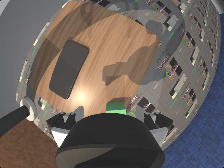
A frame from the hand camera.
the cube at (x=116, y=107) depth: 18.5 cm
distance from camera to the phone at (x=67, y=69): 19.0 cm
the phone at (x=67, y=69)–the cube at (x=116, y=107) distance: 14.6 cm
